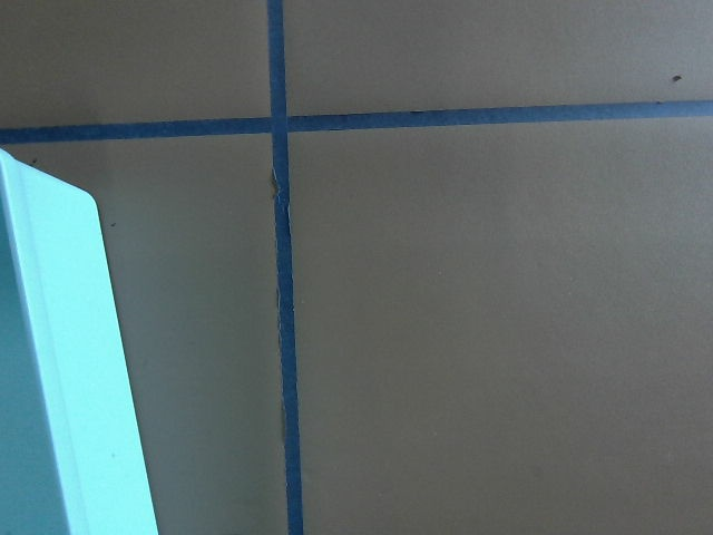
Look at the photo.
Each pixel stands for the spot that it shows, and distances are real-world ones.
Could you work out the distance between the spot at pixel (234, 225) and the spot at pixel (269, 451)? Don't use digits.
Fifteen centimetres.
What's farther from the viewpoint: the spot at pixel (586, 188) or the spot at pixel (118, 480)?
The spot at pixel (586, 188).
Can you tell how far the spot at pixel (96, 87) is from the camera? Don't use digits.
Thirty-three centimetres.
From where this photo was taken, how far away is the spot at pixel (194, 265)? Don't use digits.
Thirty-three centimetres.
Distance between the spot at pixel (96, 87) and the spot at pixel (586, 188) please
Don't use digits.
Thirty-two centimetres.
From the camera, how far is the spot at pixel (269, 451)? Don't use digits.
Thirty-three centimetres.
